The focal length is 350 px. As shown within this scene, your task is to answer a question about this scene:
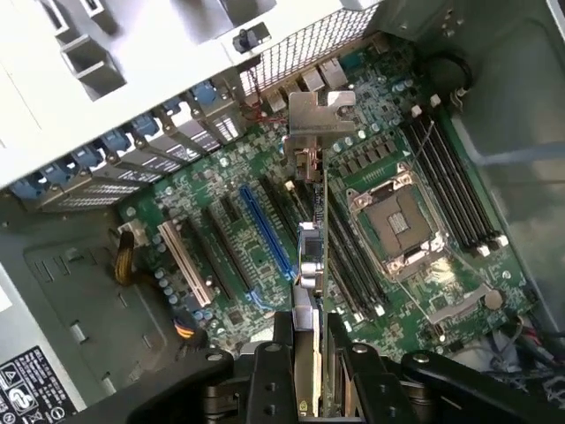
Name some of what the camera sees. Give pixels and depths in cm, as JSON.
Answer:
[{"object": "CPU socket", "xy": [396, 220], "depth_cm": 33.3}, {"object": "gpu", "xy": [311, 255], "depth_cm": 14.4}, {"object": "motherboard", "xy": [220, 185], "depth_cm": 32.9}]

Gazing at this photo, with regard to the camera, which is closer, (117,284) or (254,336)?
(117,284)

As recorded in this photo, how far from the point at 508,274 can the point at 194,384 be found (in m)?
0.351

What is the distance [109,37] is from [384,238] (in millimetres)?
329

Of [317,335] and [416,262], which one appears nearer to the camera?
[317,335]

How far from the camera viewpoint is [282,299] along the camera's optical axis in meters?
0.335

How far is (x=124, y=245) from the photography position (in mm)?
269

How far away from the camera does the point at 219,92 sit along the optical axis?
21.7 cm

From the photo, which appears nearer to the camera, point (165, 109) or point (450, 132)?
point (165, 109)

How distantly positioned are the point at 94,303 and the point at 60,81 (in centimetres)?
23.1

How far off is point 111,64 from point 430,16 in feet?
0.907

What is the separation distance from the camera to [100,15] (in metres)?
0.310

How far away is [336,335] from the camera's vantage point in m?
0.122

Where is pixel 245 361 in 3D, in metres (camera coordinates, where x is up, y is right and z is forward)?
(-0.045, -0.011, 0.107)

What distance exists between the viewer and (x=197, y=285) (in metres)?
0.319

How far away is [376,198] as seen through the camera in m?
0.332

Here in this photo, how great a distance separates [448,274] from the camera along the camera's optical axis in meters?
0.338

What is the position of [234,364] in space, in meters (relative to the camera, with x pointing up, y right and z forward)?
(-0.044, -0.014, 0.104)
